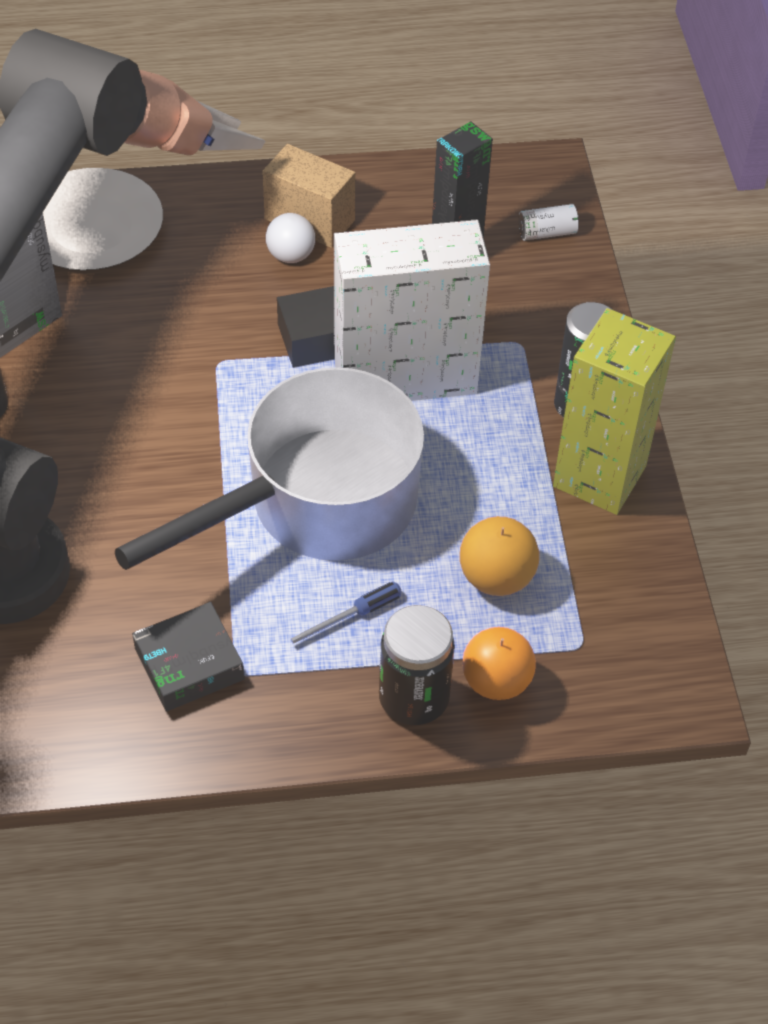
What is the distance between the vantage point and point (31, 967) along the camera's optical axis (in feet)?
6.995

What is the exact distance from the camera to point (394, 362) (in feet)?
5.822

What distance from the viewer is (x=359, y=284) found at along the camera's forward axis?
167.5 centimetres

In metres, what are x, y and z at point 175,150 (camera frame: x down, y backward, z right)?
(-0.357, -1.722, -0.206)

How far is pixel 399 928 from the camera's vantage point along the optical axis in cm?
217.2

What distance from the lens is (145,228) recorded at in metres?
1.959

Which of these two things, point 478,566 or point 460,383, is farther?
point 460,383

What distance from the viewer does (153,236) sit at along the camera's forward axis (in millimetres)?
1947

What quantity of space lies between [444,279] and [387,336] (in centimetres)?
9.2

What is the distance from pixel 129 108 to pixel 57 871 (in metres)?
1.033

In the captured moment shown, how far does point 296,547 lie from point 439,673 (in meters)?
0.242

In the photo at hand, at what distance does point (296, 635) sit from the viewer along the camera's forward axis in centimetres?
163.9

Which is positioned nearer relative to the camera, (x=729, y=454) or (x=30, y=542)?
(x=30, y=542)

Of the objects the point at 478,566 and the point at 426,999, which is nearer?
the point at 478,566

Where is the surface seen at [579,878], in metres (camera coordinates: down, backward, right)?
(0.467, -2.218, 0.249)

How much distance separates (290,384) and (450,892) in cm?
79.4

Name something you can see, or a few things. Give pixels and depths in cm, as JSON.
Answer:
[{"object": "ball", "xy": [290, 238], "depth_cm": 190.5}]

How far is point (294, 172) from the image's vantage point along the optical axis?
6.319 ft
